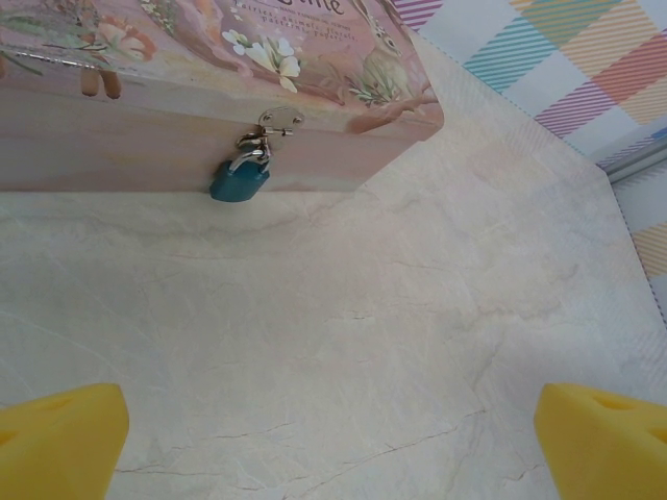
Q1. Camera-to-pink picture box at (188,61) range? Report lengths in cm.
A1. 15 centimeters

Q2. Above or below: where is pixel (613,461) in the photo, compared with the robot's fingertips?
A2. below

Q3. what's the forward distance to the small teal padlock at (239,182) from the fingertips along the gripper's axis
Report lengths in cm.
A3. 13 centimeters

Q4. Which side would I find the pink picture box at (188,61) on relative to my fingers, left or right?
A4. left

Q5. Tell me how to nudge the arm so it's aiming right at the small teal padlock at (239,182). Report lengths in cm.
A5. left by 5 centimeters; up by 1 centimeter

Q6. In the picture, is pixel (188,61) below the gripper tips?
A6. no

